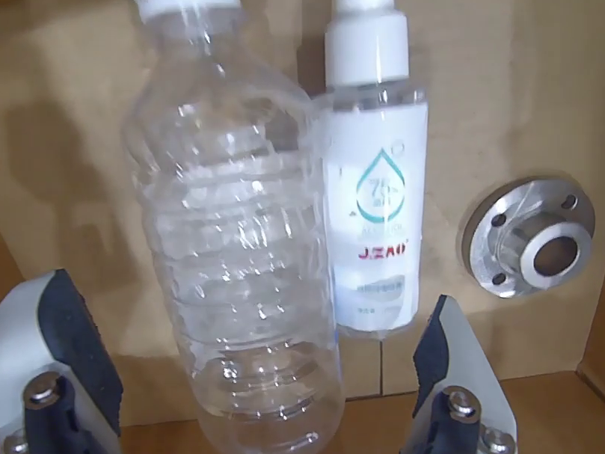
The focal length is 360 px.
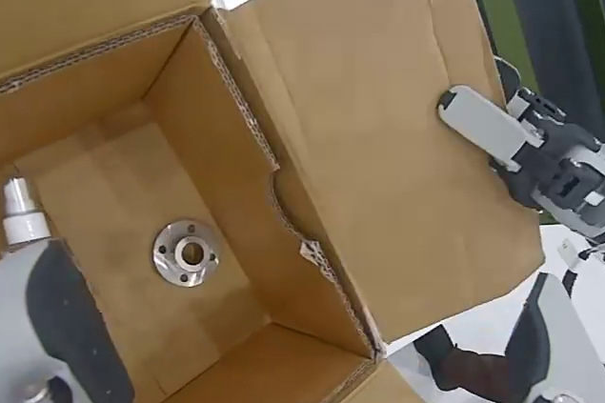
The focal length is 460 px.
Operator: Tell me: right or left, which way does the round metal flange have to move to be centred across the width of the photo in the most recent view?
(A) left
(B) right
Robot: (B) right
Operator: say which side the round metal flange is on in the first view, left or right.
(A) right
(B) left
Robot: (A) right
